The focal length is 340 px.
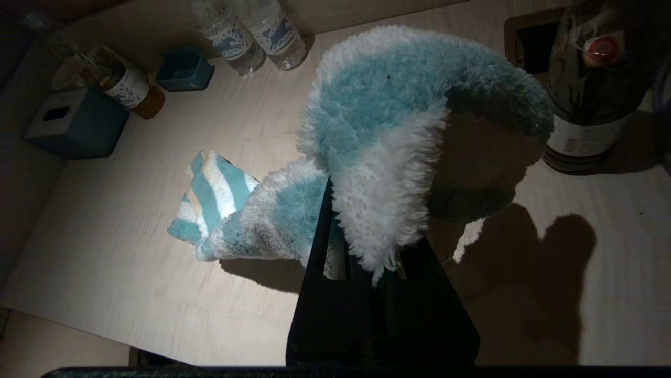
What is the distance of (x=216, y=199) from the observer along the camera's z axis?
0.480 meters

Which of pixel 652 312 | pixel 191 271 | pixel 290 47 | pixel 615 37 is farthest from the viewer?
pixel 290 47

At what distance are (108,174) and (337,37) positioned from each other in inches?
20.42

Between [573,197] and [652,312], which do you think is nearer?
[652,312]

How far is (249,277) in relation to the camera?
435 millimetres

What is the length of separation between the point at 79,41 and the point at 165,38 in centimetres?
14.1

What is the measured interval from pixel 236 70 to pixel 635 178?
58.2cm

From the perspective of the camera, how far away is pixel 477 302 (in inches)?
12.63

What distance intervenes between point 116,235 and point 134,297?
0.135 m

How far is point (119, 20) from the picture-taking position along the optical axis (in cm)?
61.5

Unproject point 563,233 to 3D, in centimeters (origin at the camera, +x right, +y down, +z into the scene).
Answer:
(21.2, 4.1, 31.4)

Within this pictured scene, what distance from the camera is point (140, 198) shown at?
1.941 feet

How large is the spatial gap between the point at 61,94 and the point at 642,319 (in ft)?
3.192

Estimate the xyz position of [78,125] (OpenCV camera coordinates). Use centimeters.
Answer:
(-49.2, -12.4, 63.5)

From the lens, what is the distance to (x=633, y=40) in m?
0.192

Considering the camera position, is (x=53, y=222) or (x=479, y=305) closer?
(x=479, y=305)

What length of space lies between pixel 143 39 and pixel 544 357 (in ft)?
2.621

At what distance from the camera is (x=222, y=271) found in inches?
17.94

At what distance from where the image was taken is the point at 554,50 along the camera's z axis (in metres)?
0.231

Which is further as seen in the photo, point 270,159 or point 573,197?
point 270,159

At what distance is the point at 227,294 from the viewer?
438 mm

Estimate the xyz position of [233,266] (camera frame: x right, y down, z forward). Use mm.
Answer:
(-139, 102, 451)

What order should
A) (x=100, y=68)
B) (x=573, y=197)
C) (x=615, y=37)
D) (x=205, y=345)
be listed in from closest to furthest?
(x=615, y=37)
(x=573, y=197)
(x=205, y=345)
(x=100, y=68)
